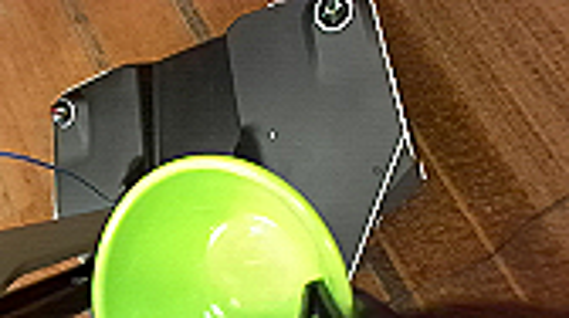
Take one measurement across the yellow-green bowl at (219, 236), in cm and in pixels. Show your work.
True size ≈ 10.5 cm
Edge pixels: (103, 236), (330, 236)
Apparent size = 330 - 103 = 227 px
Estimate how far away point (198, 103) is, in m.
0.534
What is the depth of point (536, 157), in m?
0.598
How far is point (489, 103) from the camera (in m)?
0.618
